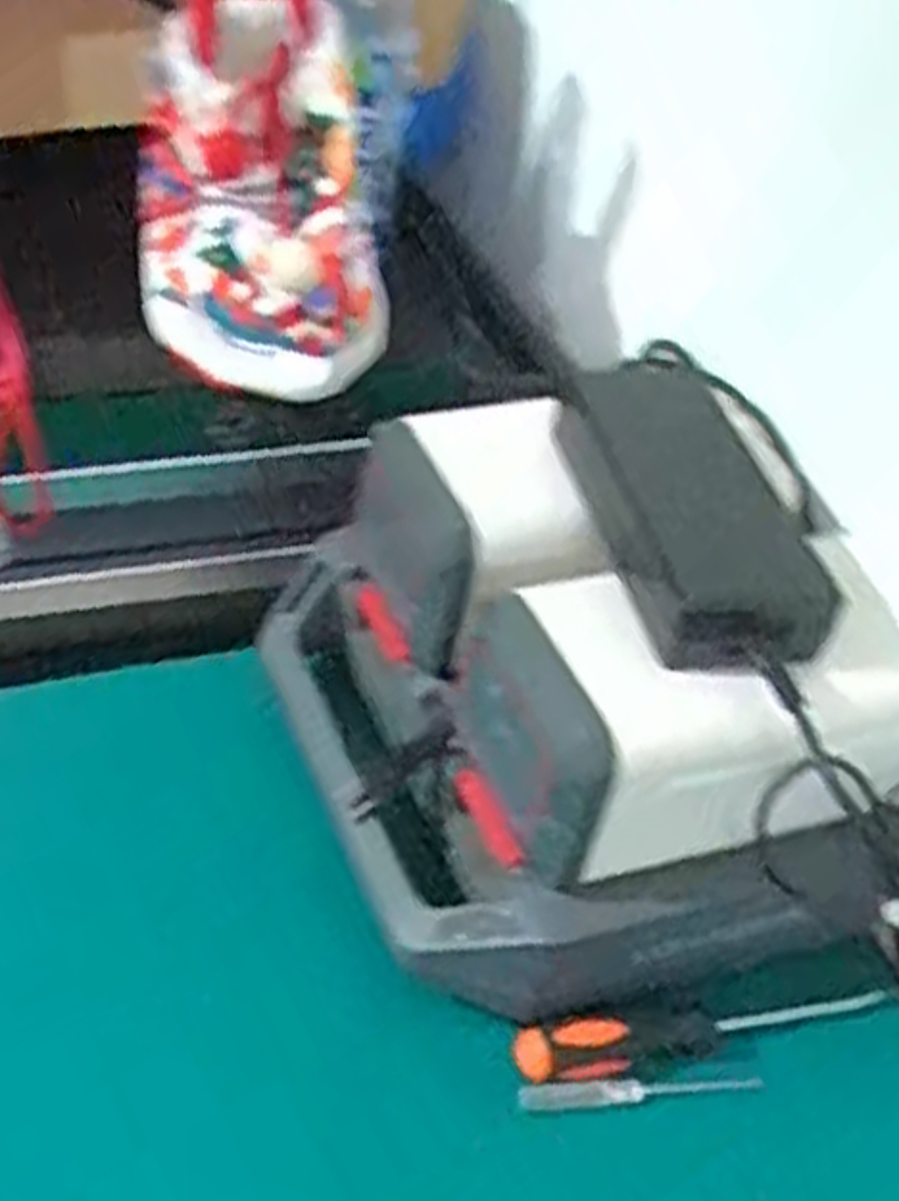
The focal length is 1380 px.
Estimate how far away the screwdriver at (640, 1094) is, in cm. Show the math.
Edge pixels: (518, 1102), (763, 1083)
Actual size parallel to the image plane ≈ 11.1 cm
Apparent size = sqrt((763 - 518)^2 + (1102 - 1083)^2) = 246 px
Distance = focal length * actual size / apparent size = 1380 * 11.1 / 246 = 62.3 cm
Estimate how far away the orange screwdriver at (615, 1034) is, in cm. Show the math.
Edge pixels: (509, 1045), (881, 1003)
Actual size parallel to the image plane ≈ 17.2 cm
Apparent size = sqrt((881 - 509)^2 + (1045 - 1003)^2) = 374 px
Distance = focal length * actual size / apparent size = 1380 * 17.2 / 374 = 63.5 cm
